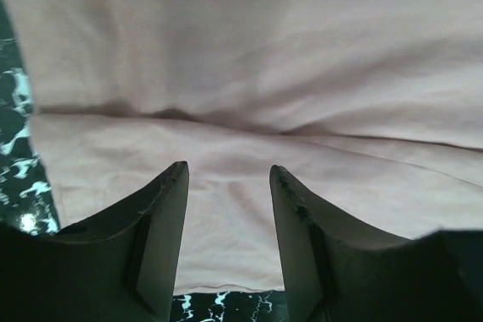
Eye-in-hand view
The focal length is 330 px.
Query: Say how far the tool tip is from the cloth @ (x=230, y=57).
Result: Approx. 2.2 inches
